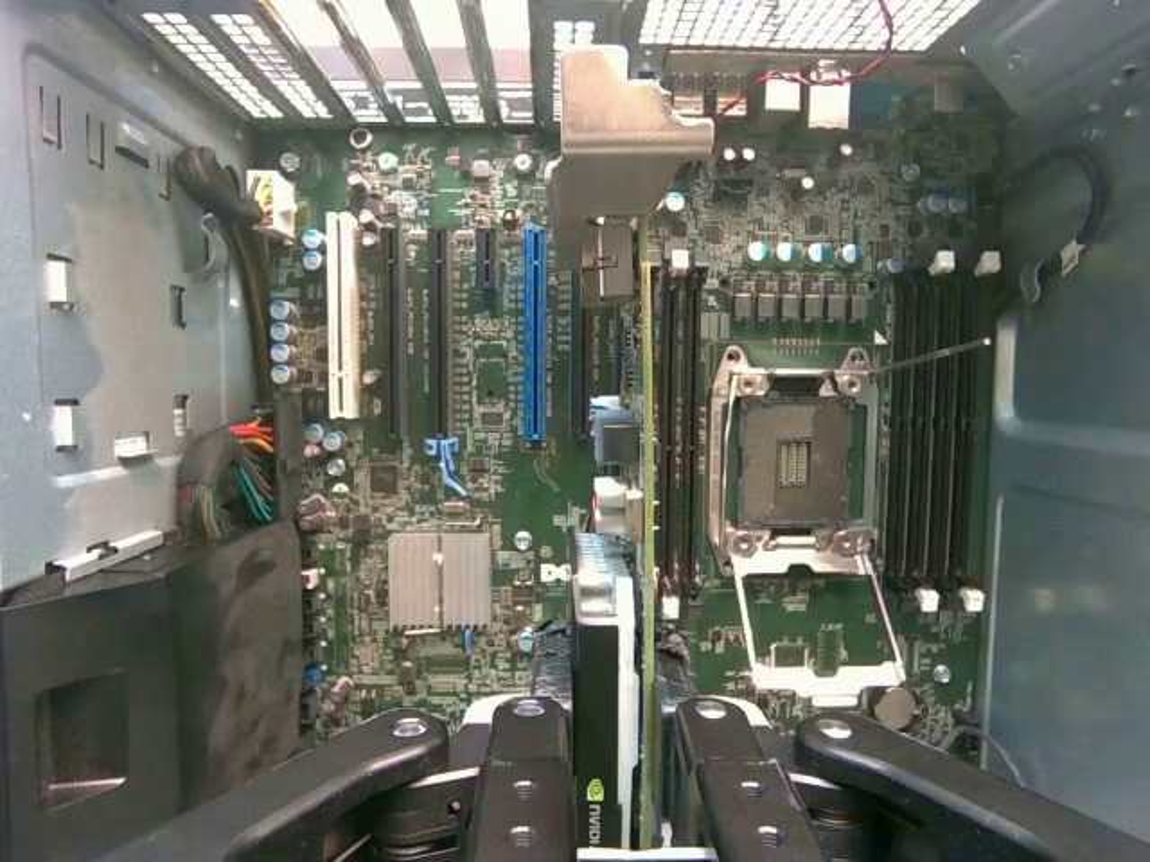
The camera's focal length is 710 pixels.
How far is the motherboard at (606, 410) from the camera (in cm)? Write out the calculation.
Real span: about 30.6 cm
Edge pixels: (300, 404), (985, 418)
Span in pixels = sqrt((985 - 300)^2 + (418 - 404)^2) = 685 px
Distance from the camera = focal length * real span / span in pixels = 710 * 30.6 / 685 = 31.7 cm
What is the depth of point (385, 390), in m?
0.309
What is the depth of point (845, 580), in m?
0.324
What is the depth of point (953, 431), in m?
0.318
